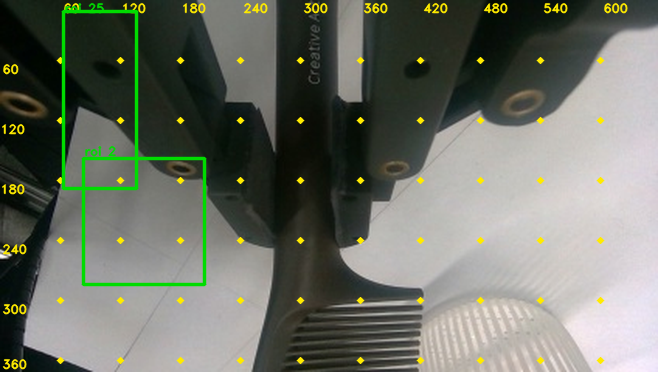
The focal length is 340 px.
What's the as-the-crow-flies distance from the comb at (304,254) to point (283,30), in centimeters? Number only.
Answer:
6.7
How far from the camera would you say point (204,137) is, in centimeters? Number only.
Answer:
7.2
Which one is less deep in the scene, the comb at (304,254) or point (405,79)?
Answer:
point (405,79)
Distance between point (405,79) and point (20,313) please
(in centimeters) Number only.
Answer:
36.2
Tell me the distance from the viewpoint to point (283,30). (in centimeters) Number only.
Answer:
10.1
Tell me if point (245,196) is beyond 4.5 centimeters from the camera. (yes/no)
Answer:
Yes.
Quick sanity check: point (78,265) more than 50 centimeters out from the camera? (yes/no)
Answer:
No.
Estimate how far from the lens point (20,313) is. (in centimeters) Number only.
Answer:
27.2
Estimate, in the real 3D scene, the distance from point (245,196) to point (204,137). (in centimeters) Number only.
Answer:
1.6
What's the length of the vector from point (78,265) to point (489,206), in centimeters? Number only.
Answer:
34.6
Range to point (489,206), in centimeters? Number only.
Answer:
21.8
